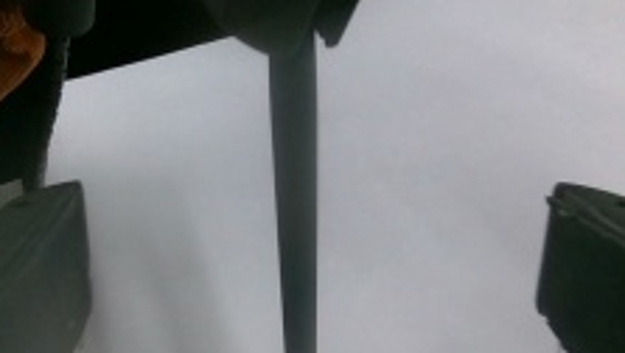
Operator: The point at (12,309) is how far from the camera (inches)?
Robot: 2.9 inches
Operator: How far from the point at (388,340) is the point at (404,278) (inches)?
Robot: 1.4 inches
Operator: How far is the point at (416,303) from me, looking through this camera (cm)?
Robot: 25.6 centimetres
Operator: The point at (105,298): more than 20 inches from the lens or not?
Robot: nope
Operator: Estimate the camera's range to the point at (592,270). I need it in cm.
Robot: 8.7 centimetres
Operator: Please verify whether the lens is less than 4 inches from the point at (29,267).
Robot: yep
